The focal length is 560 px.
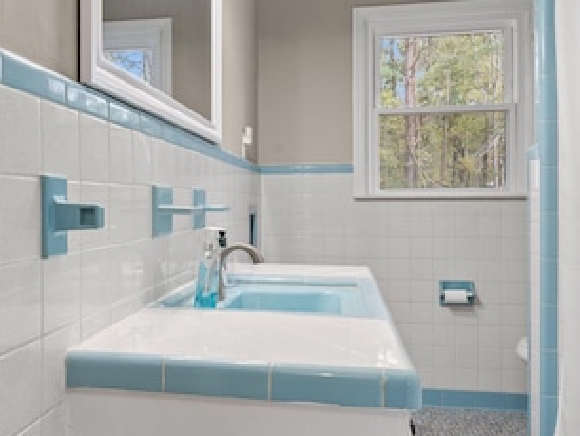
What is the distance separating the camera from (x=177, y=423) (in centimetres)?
84

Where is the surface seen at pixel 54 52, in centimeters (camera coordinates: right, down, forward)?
(-38, -27, 89)

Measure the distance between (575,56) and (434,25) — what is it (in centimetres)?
128

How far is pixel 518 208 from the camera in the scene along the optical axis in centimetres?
297

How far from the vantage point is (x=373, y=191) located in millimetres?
3084

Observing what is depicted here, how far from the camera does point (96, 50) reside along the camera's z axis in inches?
38.3

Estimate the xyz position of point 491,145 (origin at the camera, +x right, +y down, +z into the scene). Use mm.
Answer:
(1052, -385, 3054)

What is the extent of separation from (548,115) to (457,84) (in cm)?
109

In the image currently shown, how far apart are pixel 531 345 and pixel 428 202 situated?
1.02 meters

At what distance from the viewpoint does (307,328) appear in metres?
1.05

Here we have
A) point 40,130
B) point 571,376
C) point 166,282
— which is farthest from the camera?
point 571,376

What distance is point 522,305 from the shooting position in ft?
9.71

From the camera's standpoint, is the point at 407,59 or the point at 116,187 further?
the point at 407,59

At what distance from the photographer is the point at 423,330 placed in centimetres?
302

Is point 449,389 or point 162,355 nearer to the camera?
point 162,355

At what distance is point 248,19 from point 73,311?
2205 mm

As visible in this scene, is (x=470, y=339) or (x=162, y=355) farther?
(x=470, y=339)

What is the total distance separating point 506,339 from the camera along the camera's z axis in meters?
2.96

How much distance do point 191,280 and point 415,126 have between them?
1.86 meters

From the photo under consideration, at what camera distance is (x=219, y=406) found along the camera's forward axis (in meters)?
0.83

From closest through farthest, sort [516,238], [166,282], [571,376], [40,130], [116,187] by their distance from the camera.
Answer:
[40,130] < [116,187] < [166,282] < [571,376] < [516,238]

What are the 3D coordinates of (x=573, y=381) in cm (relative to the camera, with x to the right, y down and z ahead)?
(88, 51, 185)

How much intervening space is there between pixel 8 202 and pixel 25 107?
5.5 inches
